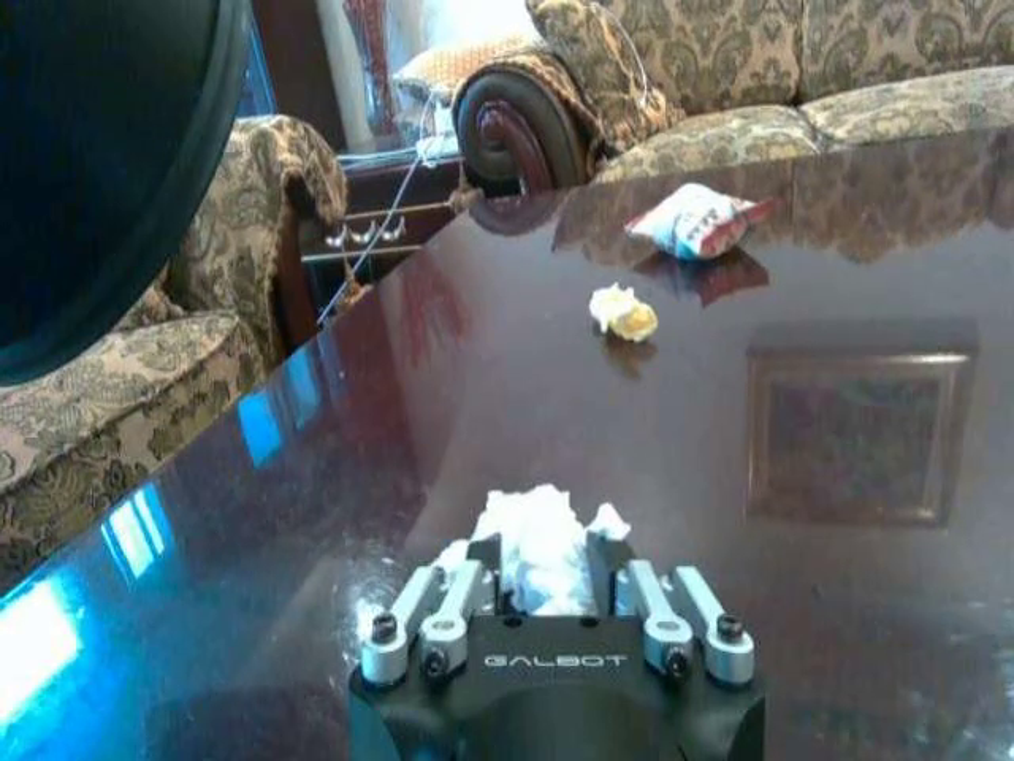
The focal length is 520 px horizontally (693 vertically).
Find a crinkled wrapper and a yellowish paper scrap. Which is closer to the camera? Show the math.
Crinkled wrapper: at (696, 217), depth ≈ 46.9 cm
Yellowish paper scrap: at (623, 313), depth ≈ 37.0 cm
Depths: 37.0 < 46.9
Closer to the camera: yellowish paper scrap
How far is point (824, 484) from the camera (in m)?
0.217
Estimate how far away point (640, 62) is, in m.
1.438
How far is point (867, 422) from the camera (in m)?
0.243
